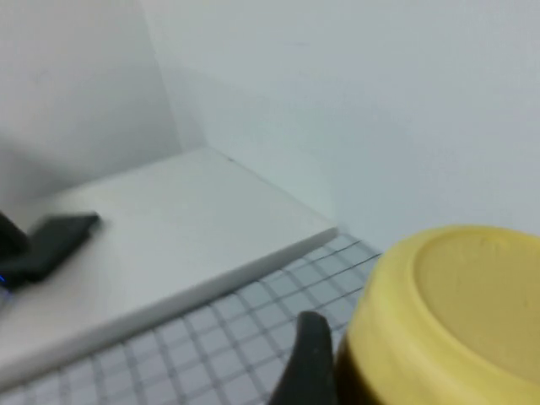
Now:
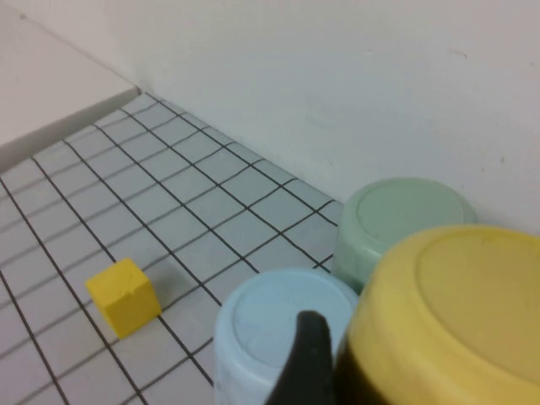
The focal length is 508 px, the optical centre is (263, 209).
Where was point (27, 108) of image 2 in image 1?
[247, 238]
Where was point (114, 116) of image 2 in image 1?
[321, 252]
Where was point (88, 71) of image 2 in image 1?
[290, 209]
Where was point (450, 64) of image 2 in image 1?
out of view
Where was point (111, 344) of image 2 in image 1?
out of view
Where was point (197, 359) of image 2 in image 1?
out of view
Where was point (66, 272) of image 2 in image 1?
hidden
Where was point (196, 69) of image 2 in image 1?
[400, 224]
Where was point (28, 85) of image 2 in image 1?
[244, 218]
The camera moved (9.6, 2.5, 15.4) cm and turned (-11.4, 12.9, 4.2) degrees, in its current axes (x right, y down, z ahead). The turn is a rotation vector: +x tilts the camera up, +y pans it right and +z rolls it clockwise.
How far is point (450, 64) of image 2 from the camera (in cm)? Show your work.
Match in image 1: out of view, so can't triangulate
Depth ~ 30.5 cm
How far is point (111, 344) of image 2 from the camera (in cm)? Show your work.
Match in image 1: out of view, so can't triangulate
Depth ~ 37.3 cm
